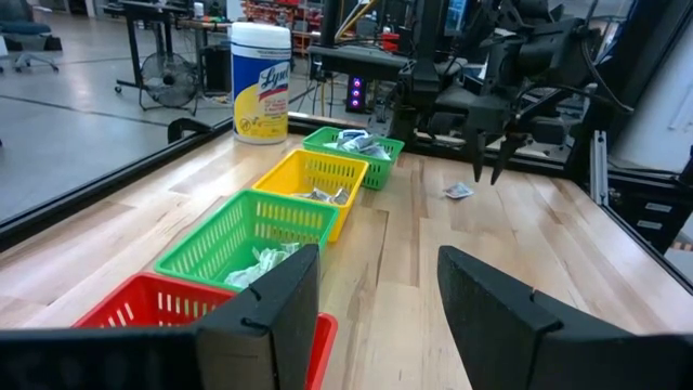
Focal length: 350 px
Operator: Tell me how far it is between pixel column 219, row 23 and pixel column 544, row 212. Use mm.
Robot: Estimated: 3419 mm.
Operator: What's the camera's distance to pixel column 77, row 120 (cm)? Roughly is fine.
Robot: Close to 261 cm.
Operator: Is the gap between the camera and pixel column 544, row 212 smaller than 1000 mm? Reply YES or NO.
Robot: YES
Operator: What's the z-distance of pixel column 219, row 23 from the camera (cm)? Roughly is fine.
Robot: Somewhere near 318 cm.
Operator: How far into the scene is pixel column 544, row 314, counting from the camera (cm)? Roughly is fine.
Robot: That's 7 cm.
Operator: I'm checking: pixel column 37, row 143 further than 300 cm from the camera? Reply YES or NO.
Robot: NO
